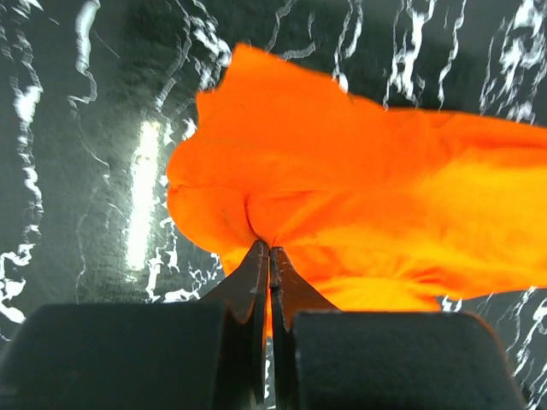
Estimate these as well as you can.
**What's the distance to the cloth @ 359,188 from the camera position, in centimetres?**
26.6 centimetres

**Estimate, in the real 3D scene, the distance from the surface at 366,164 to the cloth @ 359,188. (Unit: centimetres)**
2.0 centimetres

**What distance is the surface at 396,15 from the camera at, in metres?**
0.266 metres

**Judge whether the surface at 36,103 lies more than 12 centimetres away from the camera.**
Yep

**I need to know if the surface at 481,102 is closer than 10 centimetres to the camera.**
Nope

